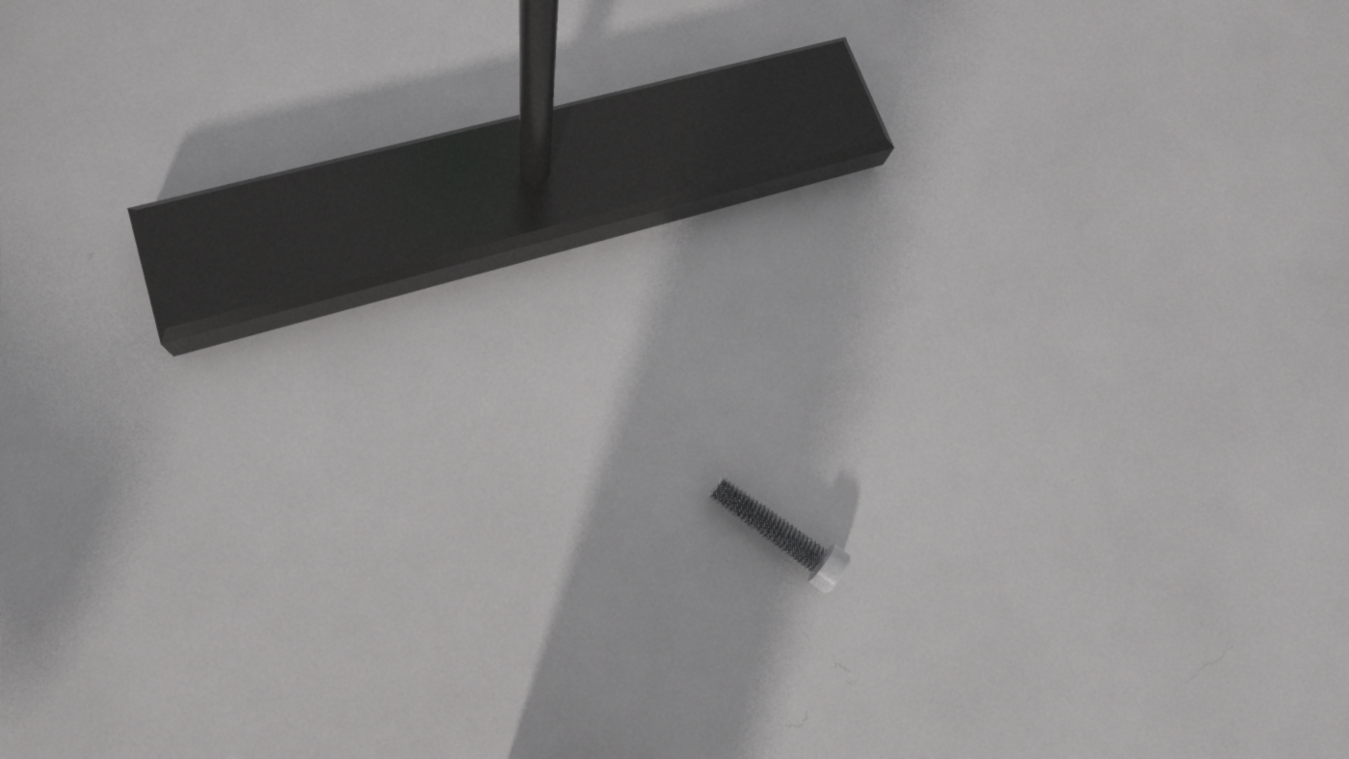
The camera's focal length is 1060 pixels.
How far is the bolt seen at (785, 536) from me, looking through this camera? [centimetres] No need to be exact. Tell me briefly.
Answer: It's about 21 centimeters away.
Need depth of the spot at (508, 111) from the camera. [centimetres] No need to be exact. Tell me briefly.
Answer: 24 centimeters or so.
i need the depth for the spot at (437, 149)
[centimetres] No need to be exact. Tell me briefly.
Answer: Somewhere near 22 centimeters.
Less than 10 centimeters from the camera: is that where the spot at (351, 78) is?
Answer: No.
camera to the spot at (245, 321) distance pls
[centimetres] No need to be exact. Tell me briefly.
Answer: Looks like 21 centimeters.
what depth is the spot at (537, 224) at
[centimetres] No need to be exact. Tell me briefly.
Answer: The depth is 22 centimeters.
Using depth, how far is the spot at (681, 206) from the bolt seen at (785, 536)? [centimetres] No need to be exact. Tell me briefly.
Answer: Around 7 centimeters, point to point.
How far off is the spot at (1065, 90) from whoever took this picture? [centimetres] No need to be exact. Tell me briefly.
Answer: 26 centimeters or so.
